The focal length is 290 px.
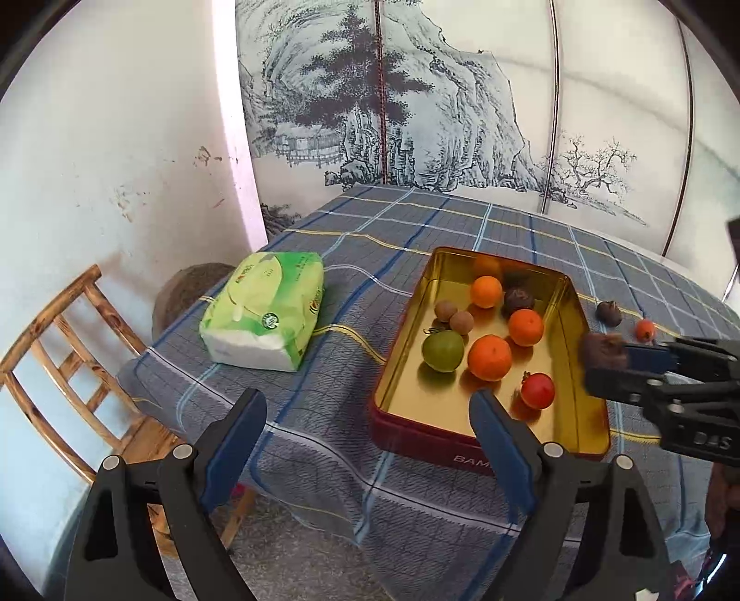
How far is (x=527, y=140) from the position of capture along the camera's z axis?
1.954 ft

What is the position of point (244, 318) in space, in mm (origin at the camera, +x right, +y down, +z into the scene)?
(-108, 4, 234)

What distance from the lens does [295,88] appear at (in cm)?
65.9

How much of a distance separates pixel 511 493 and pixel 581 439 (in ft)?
0.58

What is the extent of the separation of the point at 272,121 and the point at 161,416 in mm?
912

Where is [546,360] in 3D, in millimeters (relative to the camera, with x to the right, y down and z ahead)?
(184, 48, 251)

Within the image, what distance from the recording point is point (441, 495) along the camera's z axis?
16.2 centimetres

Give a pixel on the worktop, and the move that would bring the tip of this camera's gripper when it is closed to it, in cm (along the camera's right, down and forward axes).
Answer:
(416,222), offset (9.2, -21.1, 39.2)

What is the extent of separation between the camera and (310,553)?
554 mm

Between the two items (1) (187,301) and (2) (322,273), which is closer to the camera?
(2) (322,273)

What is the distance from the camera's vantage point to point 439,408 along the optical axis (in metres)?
0.22

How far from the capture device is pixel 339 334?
0.846ft

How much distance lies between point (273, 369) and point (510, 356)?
0.21 m

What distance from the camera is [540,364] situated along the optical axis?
24.7cm

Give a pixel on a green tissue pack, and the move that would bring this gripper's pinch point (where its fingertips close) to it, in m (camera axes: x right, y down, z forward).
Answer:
(262, 309), offset (-0.095, -0.039, 0.115)

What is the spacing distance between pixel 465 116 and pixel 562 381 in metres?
0.72

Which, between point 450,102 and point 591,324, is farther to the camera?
point 450,102

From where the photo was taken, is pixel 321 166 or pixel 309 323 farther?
pixel 321 166

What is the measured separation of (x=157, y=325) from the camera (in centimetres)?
70.6

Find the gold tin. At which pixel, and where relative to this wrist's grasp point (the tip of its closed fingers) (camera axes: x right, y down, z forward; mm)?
[577, 324], offset (218, -24, 108)
